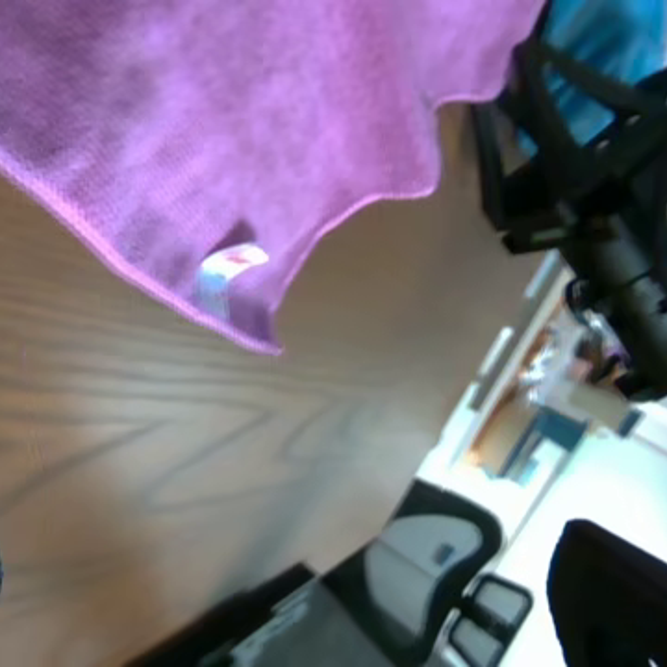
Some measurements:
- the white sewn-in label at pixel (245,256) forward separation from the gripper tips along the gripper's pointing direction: 16 cm.
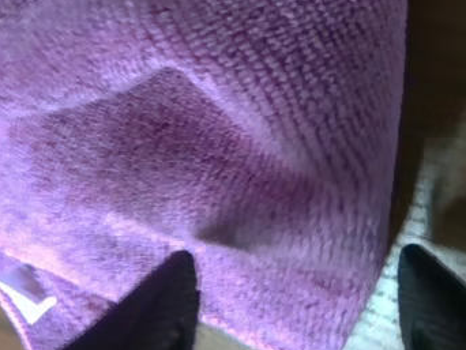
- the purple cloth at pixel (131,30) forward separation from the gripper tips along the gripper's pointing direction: 1 cm.
